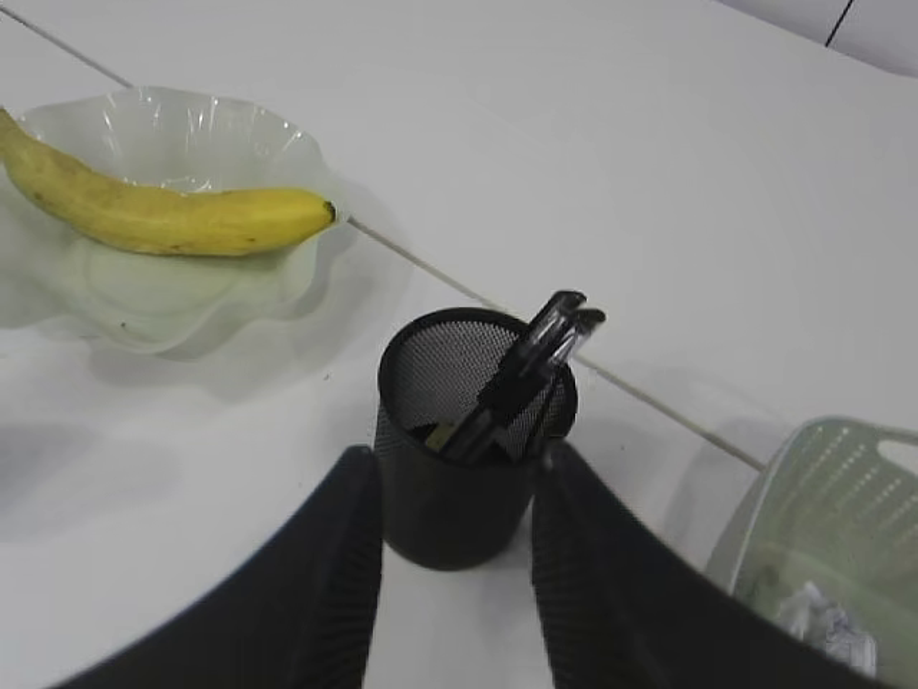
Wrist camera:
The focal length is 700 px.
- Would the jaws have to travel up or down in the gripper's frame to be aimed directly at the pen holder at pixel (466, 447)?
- down
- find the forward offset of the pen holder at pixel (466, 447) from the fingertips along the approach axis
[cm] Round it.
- about 17cm
